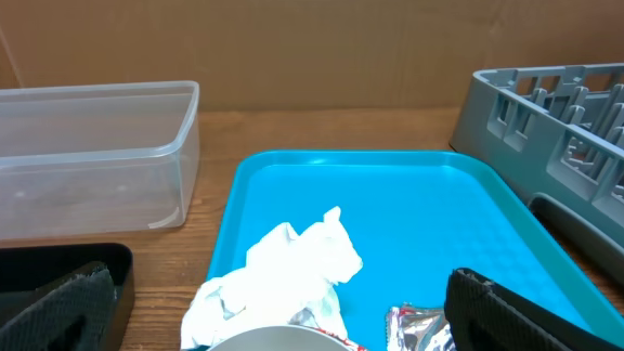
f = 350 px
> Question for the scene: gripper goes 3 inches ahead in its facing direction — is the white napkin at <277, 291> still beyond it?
yep
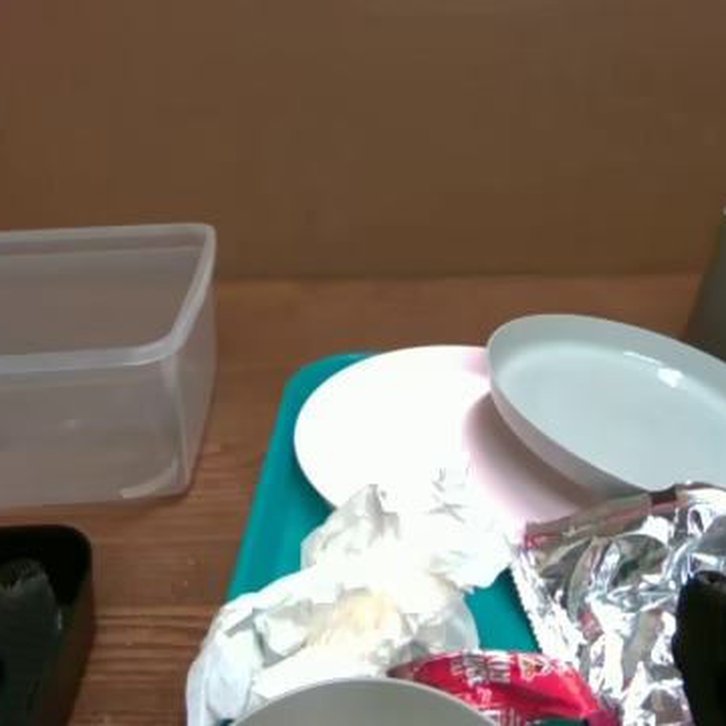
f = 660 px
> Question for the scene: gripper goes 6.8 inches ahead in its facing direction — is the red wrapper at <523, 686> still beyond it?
nope
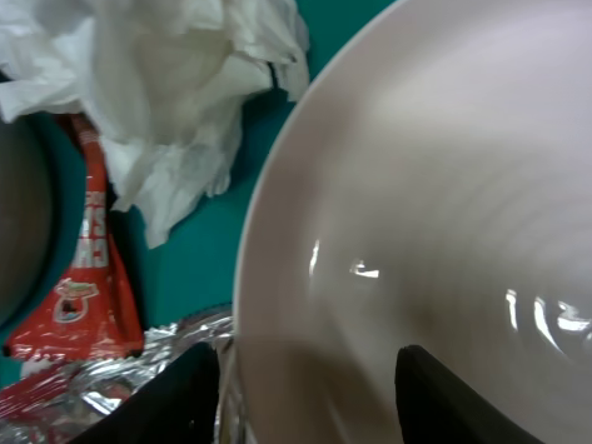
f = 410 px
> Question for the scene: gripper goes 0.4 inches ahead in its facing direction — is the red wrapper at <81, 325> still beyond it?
yep
